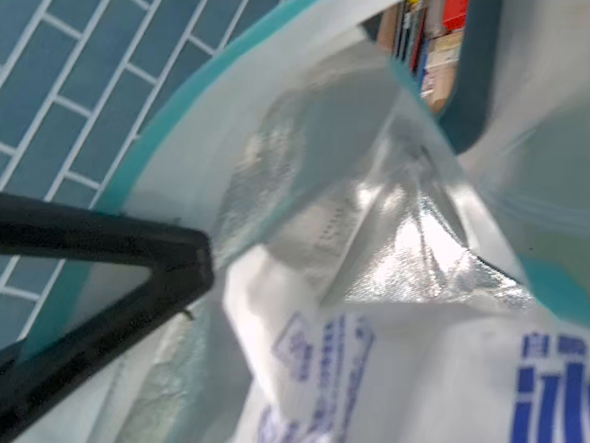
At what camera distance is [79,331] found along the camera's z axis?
5.59 inches

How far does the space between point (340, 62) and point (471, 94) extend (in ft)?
1.096

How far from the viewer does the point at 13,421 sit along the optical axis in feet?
0.441

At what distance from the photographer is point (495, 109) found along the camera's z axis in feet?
1.478

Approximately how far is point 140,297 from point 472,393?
0.097 meters

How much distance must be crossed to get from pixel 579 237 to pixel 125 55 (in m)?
0.506

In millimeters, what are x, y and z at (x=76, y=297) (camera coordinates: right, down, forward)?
(-47, 16, 142)

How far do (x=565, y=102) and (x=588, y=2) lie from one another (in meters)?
0.093

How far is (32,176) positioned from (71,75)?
0.336ft

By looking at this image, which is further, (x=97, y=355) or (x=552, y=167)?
(x=552, y=167)

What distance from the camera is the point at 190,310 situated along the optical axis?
178 millimetres

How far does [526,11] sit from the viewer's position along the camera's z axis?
460 mm

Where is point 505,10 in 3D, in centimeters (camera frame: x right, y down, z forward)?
(20.4, -19.2, 48.0)

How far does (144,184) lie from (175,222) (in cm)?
1.2

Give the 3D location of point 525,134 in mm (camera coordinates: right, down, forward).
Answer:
(194, -68, 417)

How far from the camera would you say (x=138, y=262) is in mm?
141

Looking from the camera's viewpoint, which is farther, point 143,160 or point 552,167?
point 552,167

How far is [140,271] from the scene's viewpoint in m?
0.145

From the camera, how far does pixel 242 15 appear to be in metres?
0.685

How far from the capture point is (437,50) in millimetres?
496
